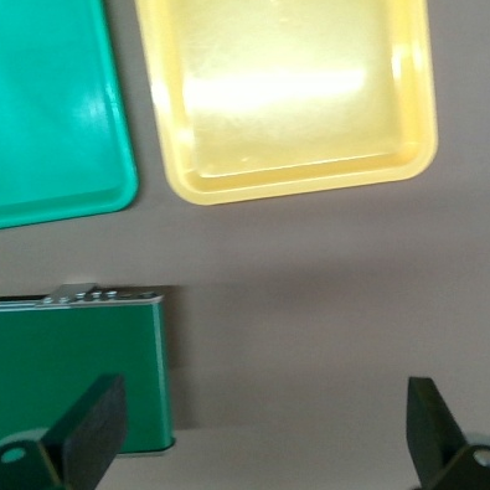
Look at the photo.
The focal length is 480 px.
**Would swinging the camera right bring the green tray near (x=16, y=134) closer to the middle of the image?**
no

**If arms enter from the left and right edges of the photo and the nearer arm always does the grasp, should the right arm take the green tray near (x=16, y=134)?**
no

